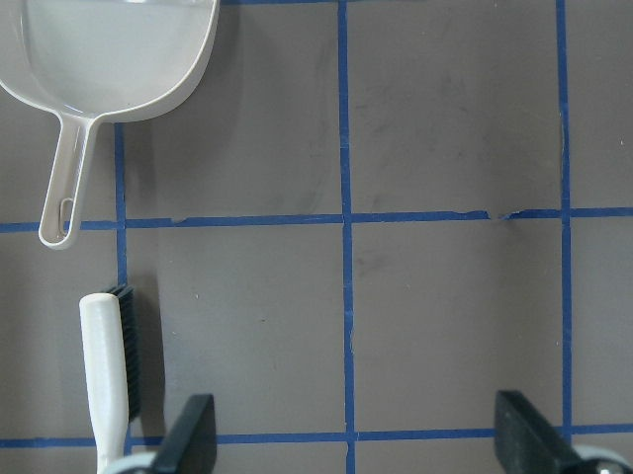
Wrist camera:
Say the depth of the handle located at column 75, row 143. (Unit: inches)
16.9 inches

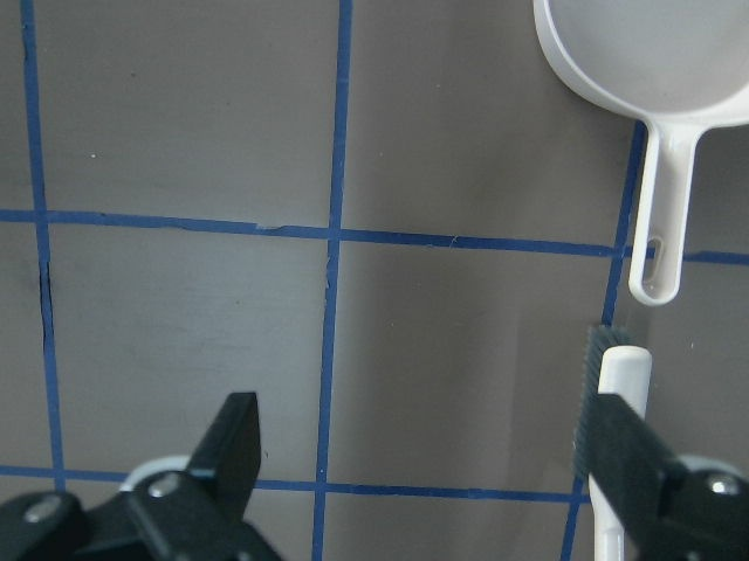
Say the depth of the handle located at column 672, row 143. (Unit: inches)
14.7 inches

